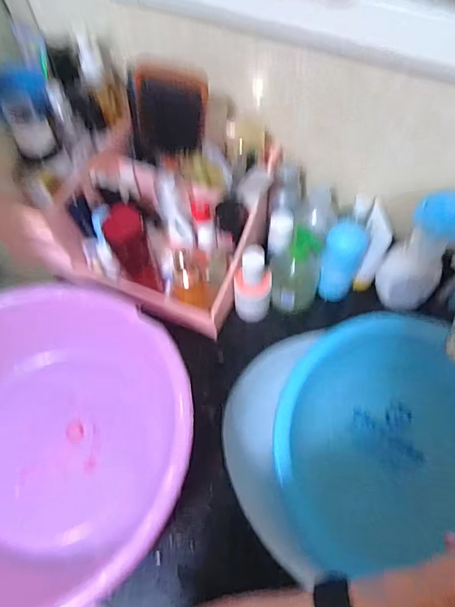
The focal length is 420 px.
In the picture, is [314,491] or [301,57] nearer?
[301,57]

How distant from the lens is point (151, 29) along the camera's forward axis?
1.598 ft

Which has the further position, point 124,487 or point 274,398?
point 274,398

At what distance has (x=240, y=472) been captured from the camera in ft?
1.764

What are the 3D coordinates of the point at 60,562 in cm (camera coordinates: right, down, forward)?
(-18.1, 28.2, 49.0)

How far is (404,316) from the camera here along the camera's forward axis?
0.600 meters

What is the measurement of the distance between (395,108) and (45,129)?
40.5cm

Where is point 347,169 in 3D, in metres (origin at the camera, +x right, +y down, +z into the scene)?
(0.158, -0.176, 0.533)

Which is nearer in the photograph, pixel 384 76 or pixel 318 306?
pixel 384 76

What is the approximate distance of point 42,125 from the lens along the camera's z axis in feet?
1.647

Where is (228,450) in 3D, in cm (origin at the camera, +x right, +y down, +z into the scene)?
(0.3, 18.5, 54.4)

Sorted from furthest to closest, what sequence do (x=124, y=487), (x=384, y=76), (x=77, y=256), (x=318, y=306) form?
1. (x=318, y=306)
2. (x=77, y=256)
3. (x=124, y=487)
4. (x=384, y=76)

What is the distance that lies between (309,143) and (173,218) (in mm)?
202

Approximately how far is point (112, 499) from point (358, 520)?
1.041 feet

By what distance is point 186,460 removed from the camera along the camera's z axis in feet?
1.404

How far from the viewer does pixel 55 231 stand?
0.543 m

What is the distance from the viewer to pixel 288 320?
2.046 feet

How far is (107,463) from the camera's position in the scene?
1.752 ft

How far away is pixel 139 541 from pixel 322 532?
0.258m

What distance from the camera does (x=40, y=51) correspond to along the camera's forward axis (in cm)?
52.2

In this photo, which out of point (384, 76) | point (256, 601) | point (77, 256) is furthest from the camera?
point (77, 256)

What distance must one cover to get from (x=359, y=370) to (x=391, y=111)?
0.357m

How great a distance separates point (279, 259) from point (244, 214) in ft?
0.273
